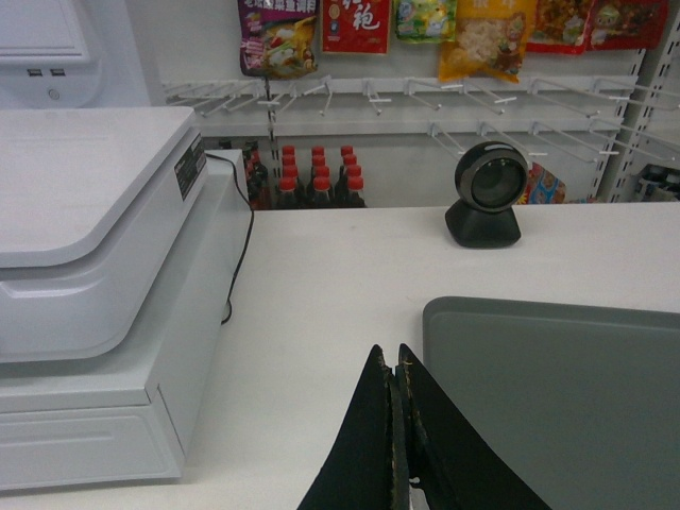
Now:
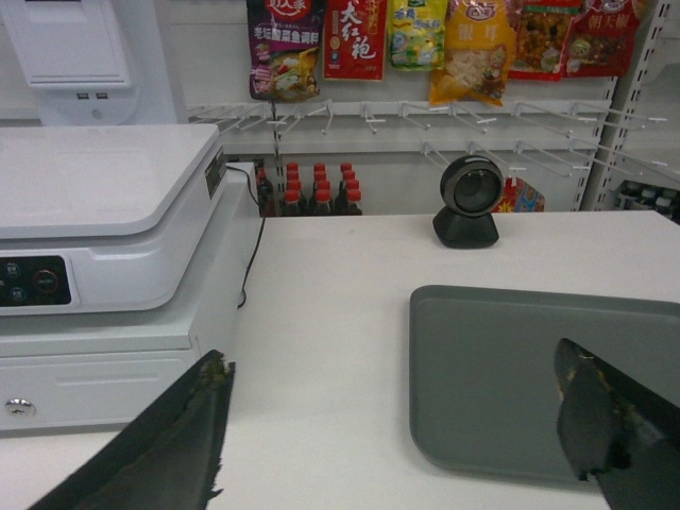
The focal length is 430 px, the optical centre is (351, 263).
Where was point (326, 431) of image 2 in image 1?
hidden
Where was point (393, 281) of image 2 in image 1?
[402, 288]
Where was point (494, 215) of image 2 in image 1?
[515, 209]
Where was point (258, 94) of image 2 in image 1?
[250, 69]
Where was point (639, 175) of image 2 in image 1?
[668, 160]
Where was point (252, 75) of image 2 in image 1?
[243, 49]
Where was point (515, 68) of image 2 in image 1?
[534, 40]
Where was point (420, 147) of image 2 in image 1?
[427, 128]
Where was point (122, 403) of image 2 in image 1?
[69, 465]
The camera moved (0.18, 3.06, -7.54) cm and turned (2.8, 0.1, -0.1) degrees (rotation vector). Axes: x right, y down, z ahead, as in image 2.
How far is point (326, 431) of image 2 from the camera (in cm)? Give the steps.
Same point in image 1: hidden, so can't triangulate
Estimated depth ≈ 36.5 cm
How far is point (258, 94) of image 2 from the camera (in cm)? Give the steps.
Same point in image 1: (250, 69)
Lens distortion: small
Without the rotation = (250, 69) rotated by (-2.8, -0.1, 0.1) degrees = (252, 94)
Disparity in x = 252 − 258 = -6 px, too small to triangulate
Estimated depth ≈ 100.6 cm
